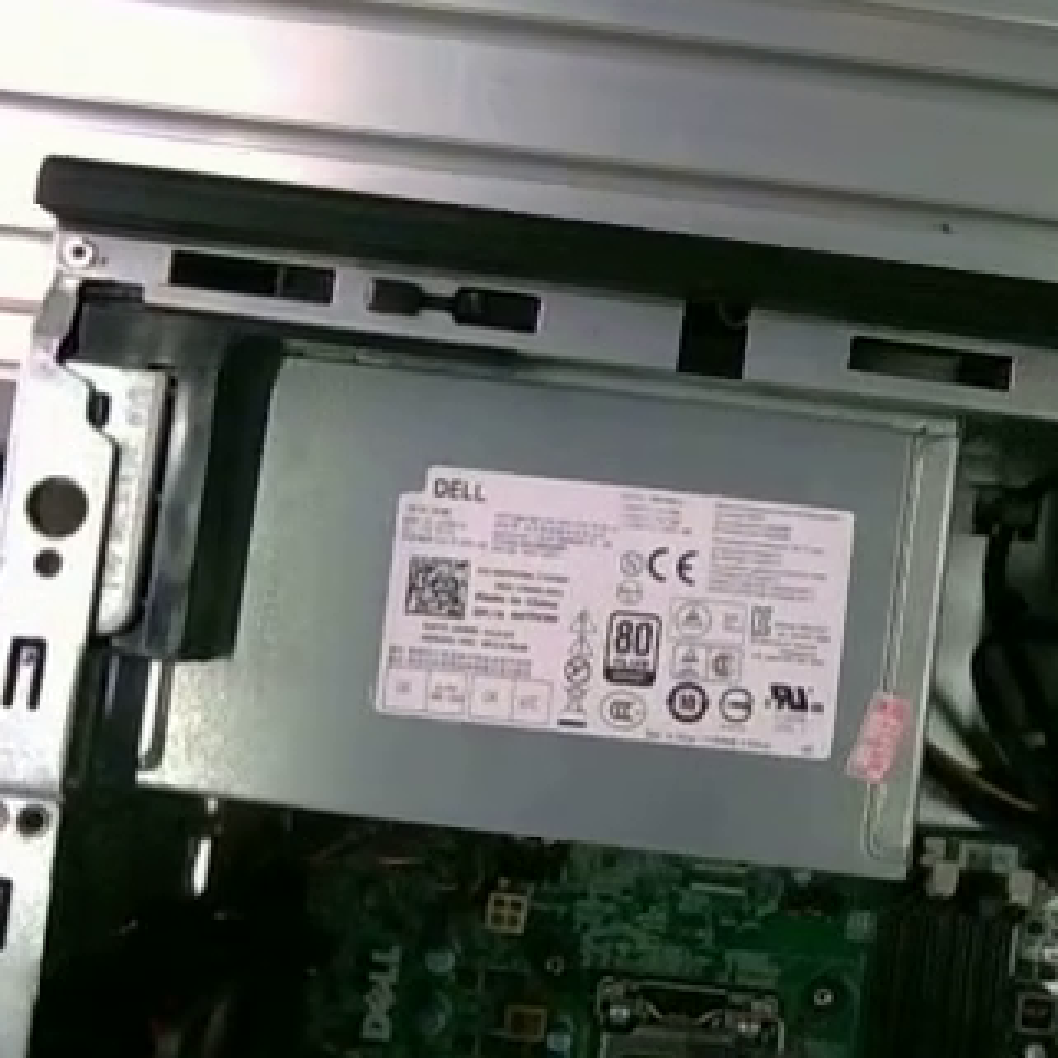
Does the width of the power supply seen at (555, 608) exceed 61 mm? Yes
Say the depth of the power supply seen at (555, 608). Around 22.2 cm
